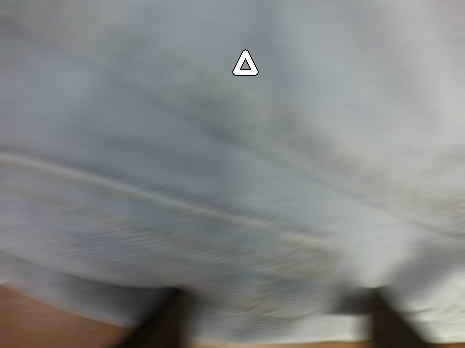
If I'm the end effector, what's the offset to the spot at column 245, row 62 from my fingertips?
0.009 m left, then 0.066 m up, then 0.029 m forward
